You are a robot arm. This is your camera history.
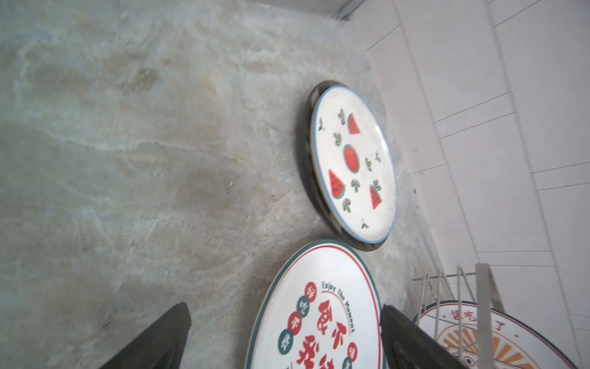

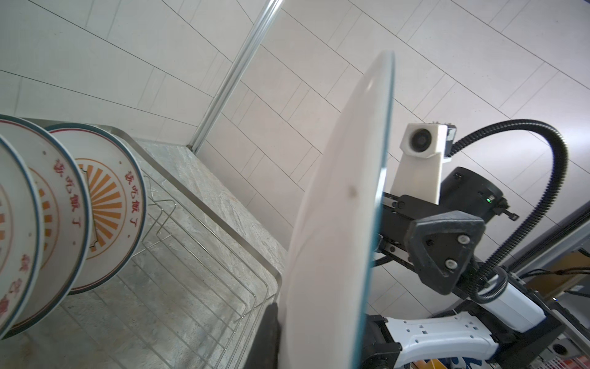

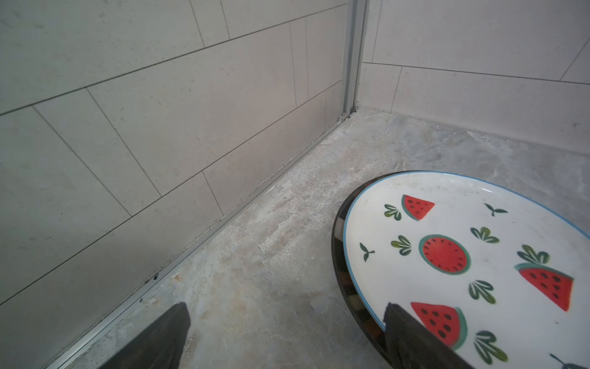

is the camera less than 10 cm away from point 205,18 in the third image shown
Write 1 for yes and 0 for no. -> 0
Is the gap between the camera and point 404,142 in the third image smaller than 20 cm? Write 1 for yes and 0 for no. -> 0
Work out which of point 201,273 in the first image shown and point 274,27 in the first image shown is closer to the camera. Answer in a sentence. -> Point 201,273 in the first image shown is the nearer one.
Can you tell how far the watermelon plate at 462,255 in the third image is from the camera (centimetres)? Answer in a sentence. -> It's about 19.0 cm away.
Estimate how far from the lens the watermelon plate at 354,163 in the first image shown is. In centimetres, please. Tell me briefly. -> 29.6 cm, roughly.
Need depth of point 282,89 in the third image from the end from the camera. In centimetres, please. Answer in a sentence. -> It's about 24.7 cm away.
